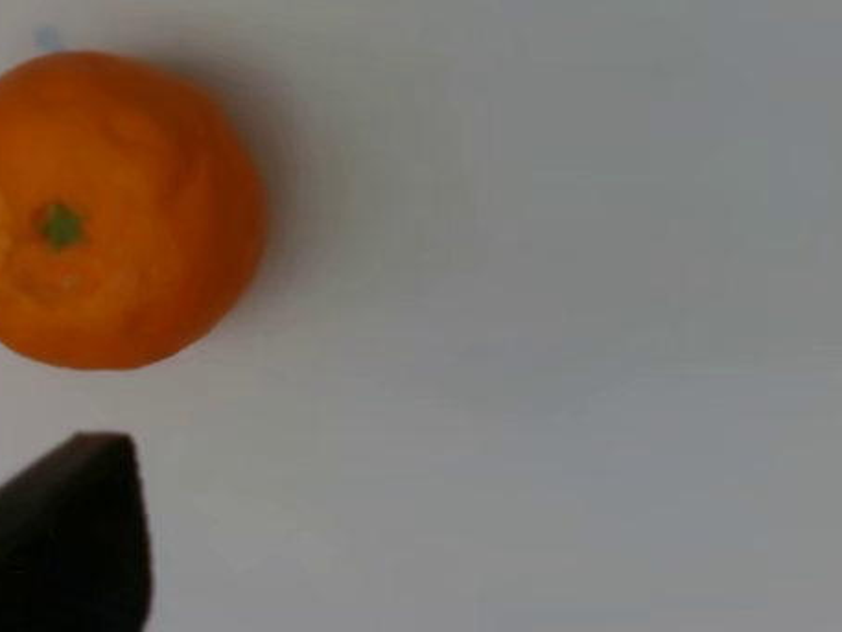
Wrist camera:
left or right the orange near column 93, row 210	left
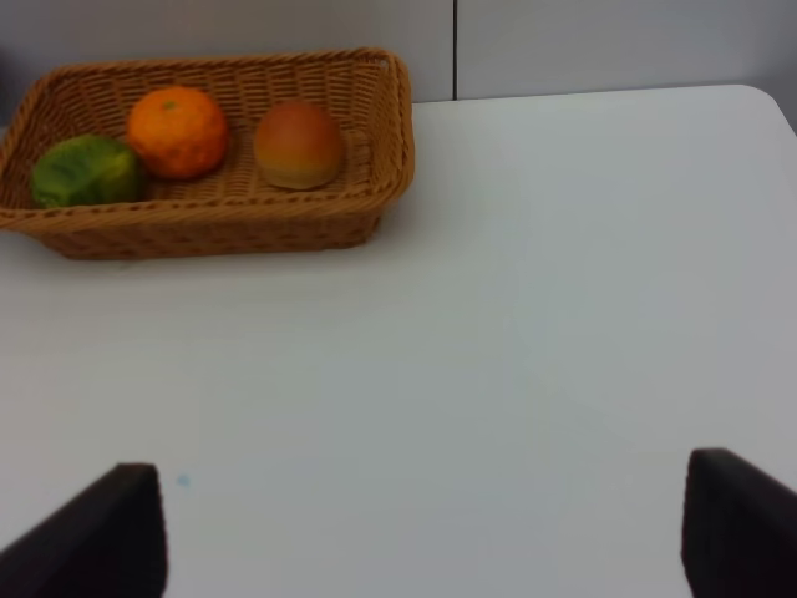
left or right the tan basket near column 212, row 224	left
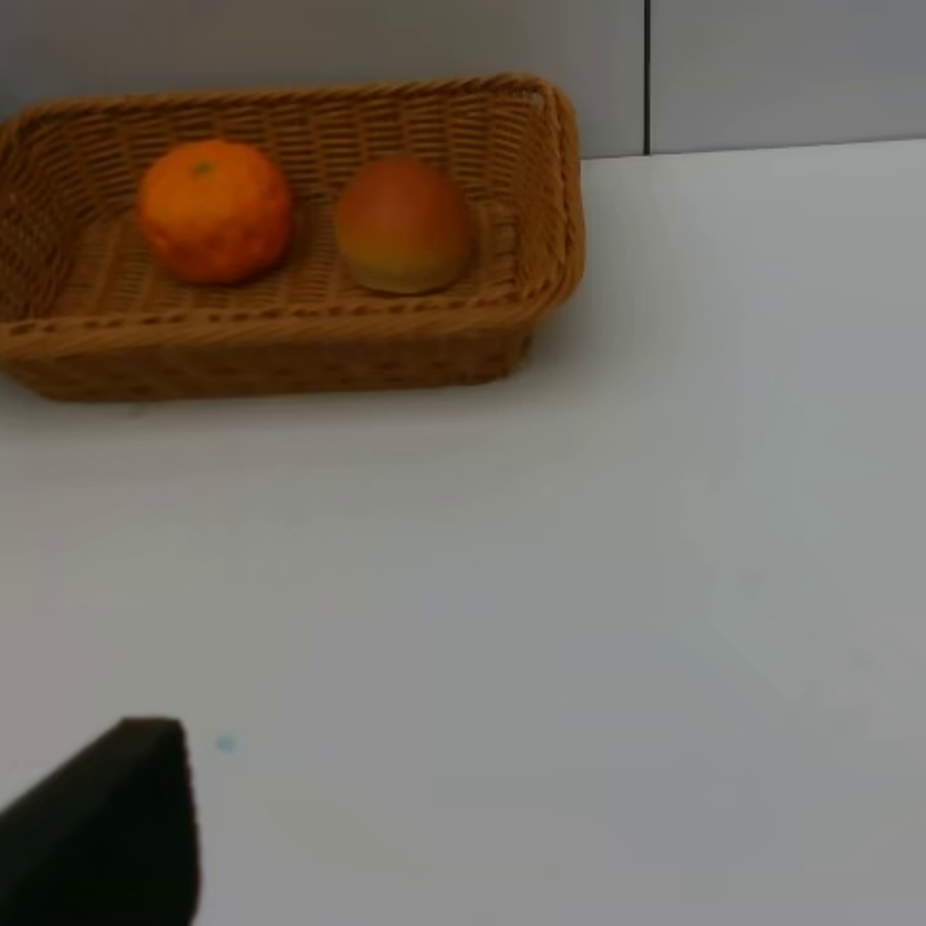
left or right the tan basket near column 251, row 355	left
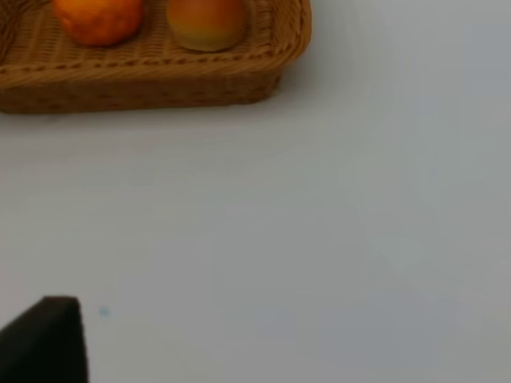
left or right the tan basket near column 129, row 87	left
